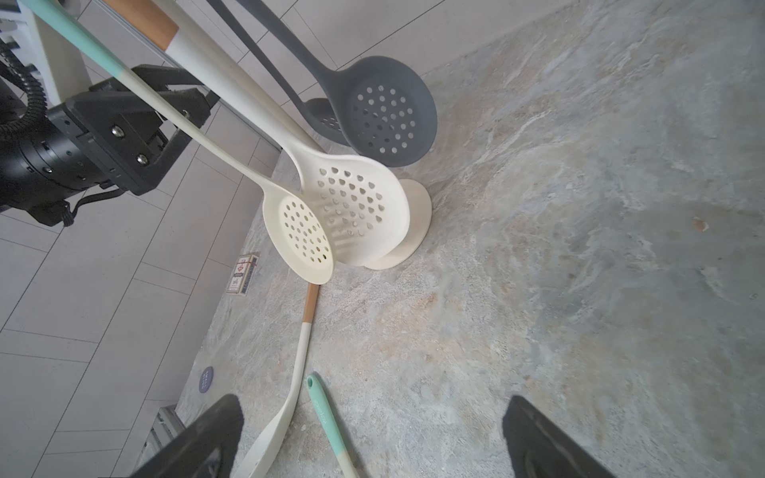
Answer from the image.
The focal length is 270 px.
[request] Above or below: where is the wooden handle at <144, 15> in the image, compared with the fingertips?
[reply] above
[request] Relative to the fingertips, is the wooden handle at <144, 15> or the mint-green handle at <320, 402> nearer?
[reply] the wooden handle
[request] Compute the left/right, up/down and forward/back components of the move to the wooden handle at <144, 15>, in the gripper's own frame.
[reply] left by 13.3 cm, then up by 13.4 cm, then forward by 13.4 cm
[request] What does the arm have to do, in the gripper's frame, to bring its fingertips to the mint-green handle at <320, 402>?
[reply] left by 6.8 cm, then down by 23.3 cm, then forward by 17.1 cm
